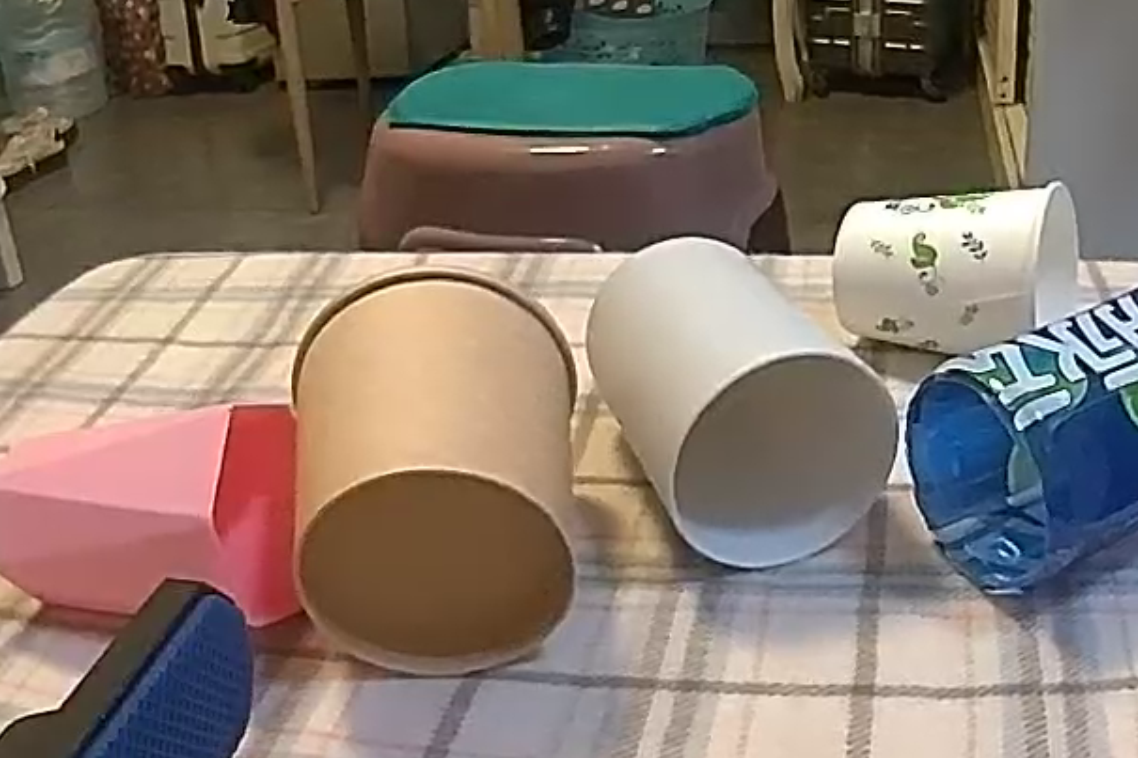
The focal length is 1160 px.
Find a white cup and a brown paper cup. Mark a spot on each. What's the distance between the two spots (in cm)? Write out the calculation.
White cup: at (764, 437), depth ≈ 32.2 cm
Brown paper cup: at (431, 386), depth ≈ 29.1 cm
Difference in the image plane ≈ 8.8 cm
Depth difference = 32.2 − 29.1 = 3.1 cm
Distance = √(difference in the image plane² + depth difference²) = √(8.8² + 3.1²) = 9.3 cm
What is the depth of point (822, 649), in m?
0.30
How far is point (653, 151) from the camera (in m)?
0.85
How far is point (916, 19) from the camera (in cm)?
242.7
